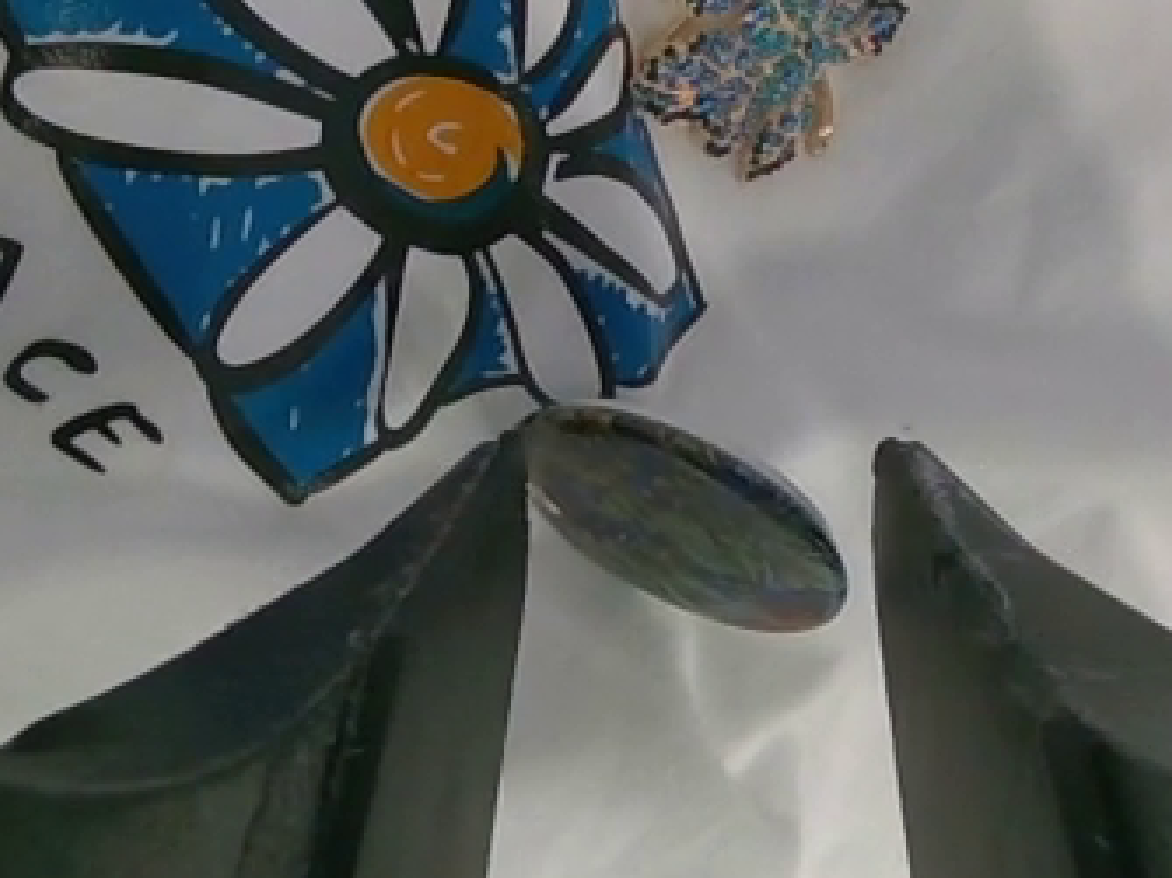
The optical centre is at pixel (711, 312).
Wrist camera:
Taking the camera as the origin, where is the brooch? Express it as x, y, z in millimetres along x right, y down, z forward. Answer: (-2, 24, 157)
